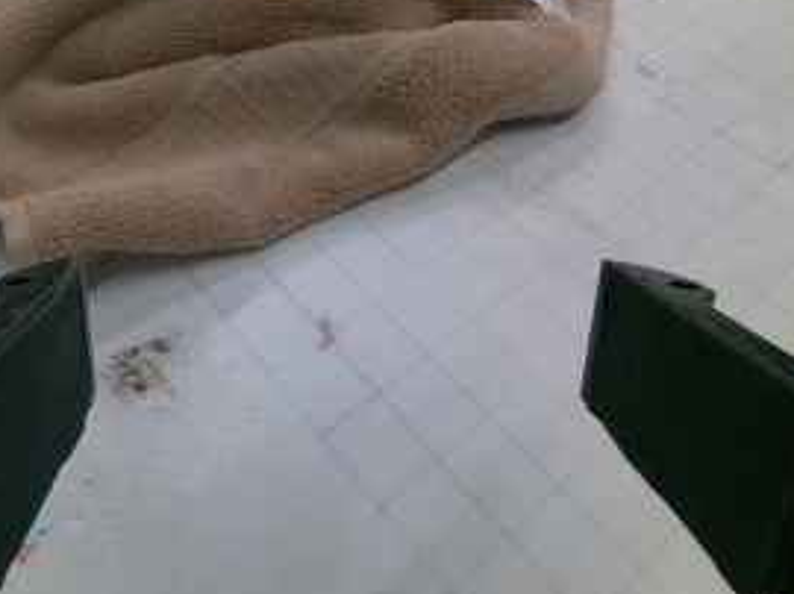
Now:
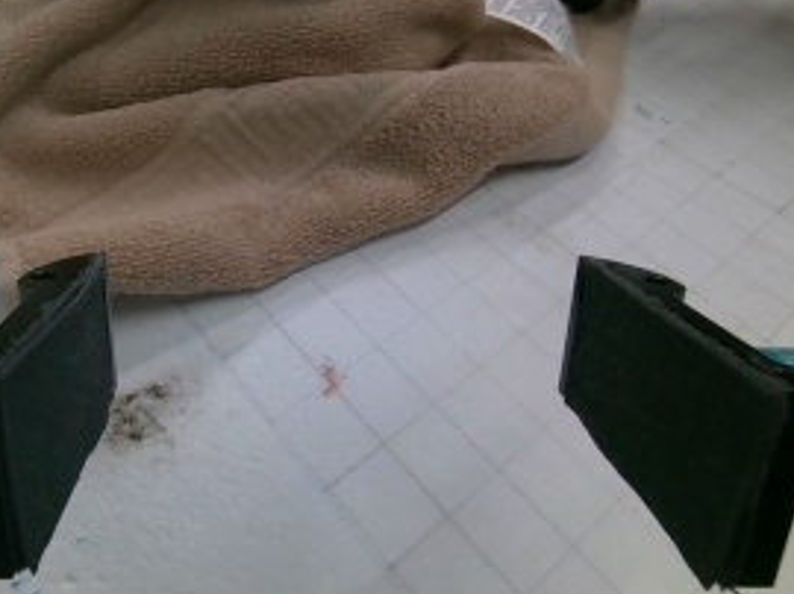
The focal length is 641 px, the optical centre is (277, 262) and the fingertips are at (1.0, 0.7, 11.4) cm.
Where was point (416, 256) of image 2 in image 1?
[412, 215]
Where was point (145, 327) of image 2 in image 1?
[148, 285]
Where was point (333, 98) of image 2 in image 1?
[328, 59]
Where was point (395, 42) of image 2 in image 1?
[391, 7]
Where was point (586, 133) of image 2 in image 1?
[582, 86]
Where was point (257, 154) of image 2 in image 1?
[256, 117]
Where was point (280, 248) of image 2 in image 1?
[277, 207]
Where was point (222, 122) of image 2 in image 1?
[221, 87]
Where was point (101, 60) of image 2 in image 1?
[104, 31]
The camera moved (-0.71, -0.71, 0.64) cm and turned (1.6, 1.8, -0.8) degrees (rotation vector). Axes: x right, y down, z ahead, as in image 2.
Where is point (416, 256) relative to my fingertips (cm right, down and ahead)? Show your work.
Match in image 1: (412, 215)
Lens distortion: small
Without the rotation = (412, 215) rotated by (-1.6, -1.8, 0.8) degrees = (391, 235)
Disparity in x = 391 − 416 = -25 px
Pixels from centre = 391 − 277 = 114 px
Depth = (focal length × move right − pixels from centre × move ahead) / disparity = (641 × (-0.71) − 114 × 0.64) / (-25) = (-455.11 − 72.96) / (-25) = -528.07 / (-25) = 21.1 cm
Right of the camera = (x − centre x) × depth / focal length = (416 − 277) × 21.1 / 641 = 4.6 cm
Down from the camera = (y − centre y) × depth / focal length = (256 − 262) × 21.1 / 641 = -0.2 cm
Offset = (right, down, depth) − fingertips = (4.6, -0.2, 21.1) − (1.0, 0.7, 11.4) = (3.6, -0.9, 9.7) cm
Between the fingers? no
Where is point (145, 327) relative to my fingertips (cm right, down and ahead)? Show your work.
Match in image 1: (148, 285)
Lens distortion: small
Without the rotation = (148, 285) rotated by (-1.6, -1.8, 0.8) degrees = (126, 301)
Disparity in y = 301 − 327 = -26 px
Pixels from centre = 301 − 262 = 39 px
Depth = (focal length × move down − pixels from centre × move ahead) / disparity = (641 × (-0.71) − 39 × 0.64) / (-26) = (-455.11 − 24.96) / (-26) = -480.07 / (-26) = 18.5 cm
Right of the camera = (x − centre x) × depth / focal length = (145 − 277) × 18.5 / 641 = -3.8 cm
Down from the camera = (y − centre y) × depth / focal length = (327 − 262) × 18.5 / 641 = 1.9 cm
Offset = (right, down, depth) − fingertips = (-3.8, 1.9, 18.5) − (1.0, 0.7, 11.4) = (-4.8, 1.2, 7.1) cm
Between the fingers? no
